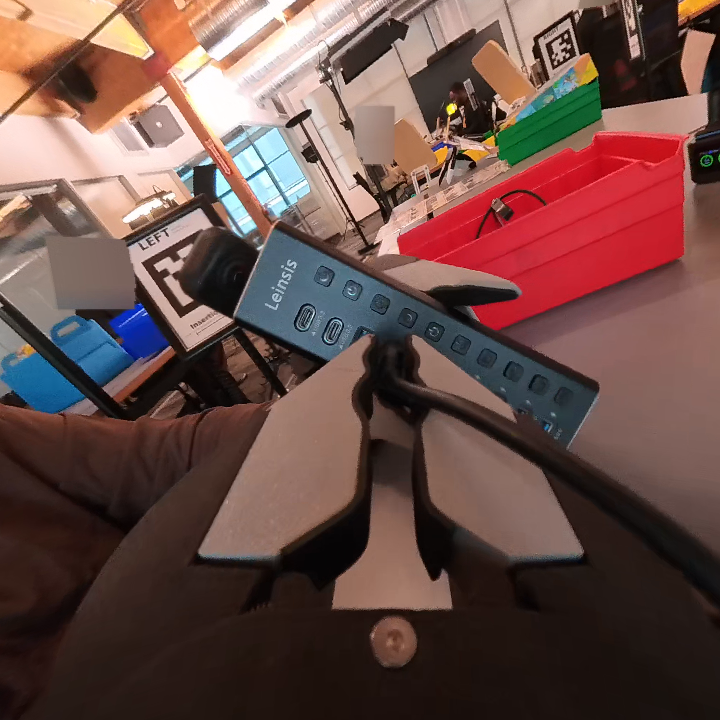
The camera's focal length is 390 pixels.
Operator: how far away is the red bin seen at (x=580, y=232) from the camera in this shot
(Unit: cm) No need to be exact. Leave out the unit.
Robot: 34
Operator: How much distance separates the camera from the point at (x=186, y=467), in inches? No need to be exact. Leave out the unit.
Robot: 16
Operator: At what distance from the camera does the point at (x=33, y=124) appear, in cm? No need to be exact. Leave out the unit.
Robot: 433
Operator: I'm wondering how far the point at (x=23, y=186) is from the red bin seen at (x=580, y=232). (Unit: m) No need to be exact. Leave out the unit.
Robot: 5.18
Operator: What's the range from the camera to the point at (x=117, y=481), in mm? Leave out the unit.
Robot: 398
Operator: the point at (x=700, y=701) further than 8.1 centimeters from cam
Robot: Nope.
